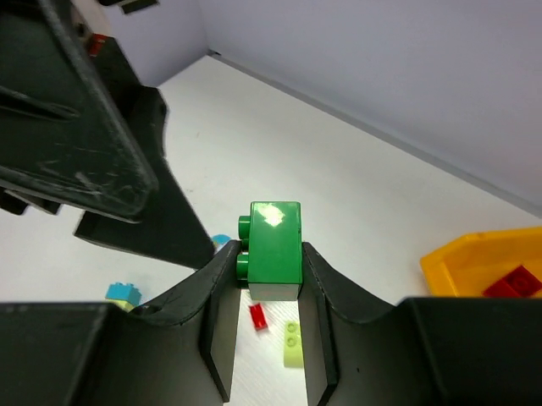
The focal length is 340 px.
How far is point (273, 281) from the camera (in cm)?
11.5
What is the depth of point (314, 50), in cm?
59.6
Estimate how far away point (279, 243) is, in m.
0.12
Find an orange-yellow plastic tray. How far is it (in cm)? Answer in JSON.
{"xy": [466, 266], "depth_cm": 41.8}
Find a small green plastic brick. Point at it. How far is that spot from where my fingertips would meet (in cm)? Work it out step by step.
Where the fingertips would meet: at (268, 248), depth ≈ 14.9 cm
Small green plastic brick: at (292, 330), depth ≈ 38.5 cm
Ahead = object depth - fingertip depth = 38.5 - 14.9 = 23.6 cm
Right of the fingertips ≈ 2.8 cm
Down from the fingertips ≈ 12.8 cm
Total distance = √(ahead² + right² + down²) = √(23.6² + 2.8² + 12.8²) = 27.0 cm
